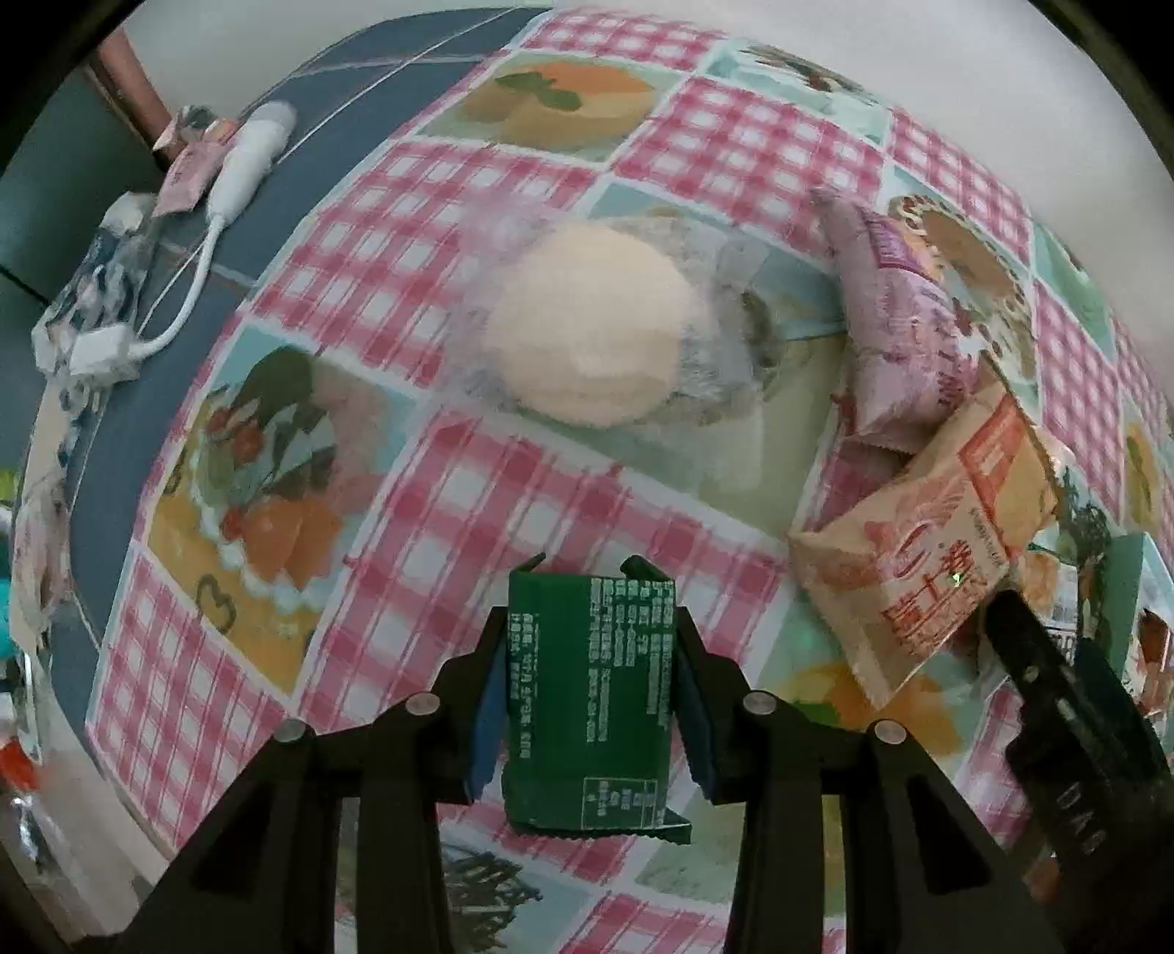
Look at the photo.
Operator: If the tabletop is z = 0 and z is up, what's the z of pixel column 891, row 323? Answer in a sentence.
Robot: Its height is 0.032 m.
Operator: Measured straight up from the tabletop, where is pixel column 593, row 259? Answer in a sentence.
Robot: Its height is 0.040 m.
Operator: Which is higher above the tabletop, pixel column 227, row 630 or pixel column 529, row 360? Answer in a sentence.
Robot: Pixel column 529, row 360 is higher.
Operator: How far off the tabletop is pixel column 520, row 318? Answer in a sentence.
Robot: It's 0.036 m up.
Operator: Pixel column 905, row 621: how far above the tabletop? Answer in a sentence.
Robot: Its height is 0.028 m.
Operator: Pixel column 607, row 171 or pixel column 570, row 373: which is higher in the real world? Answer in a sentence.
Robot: It's pixel column 570, row 373.
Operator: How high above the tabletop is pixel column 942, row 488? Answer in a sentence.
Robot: It's 0.038 m up.
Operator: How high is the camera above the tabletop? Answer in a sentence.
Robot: It's 0.128 m up.
